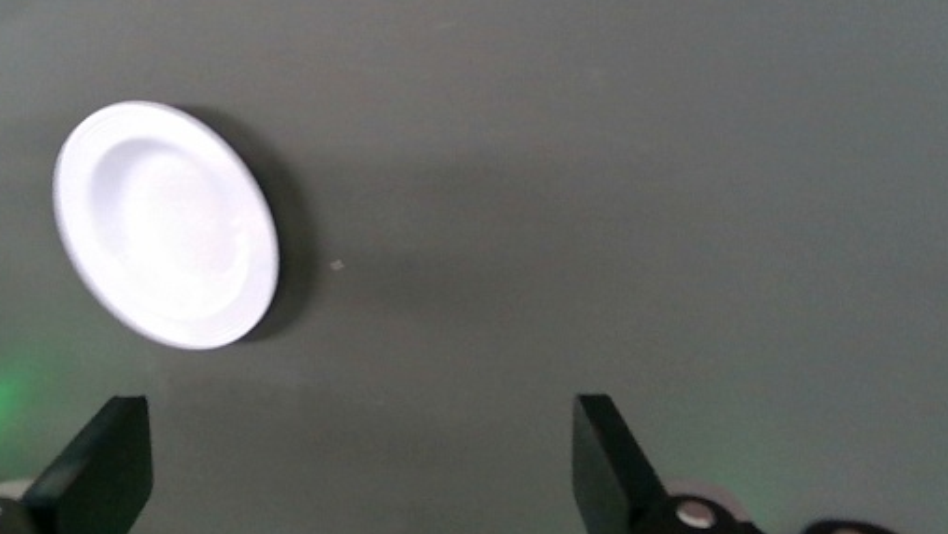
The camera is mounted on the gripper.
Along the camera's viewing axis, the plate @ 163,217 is 0.62 meters out.
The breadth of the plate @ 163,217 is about 0.22 meters.
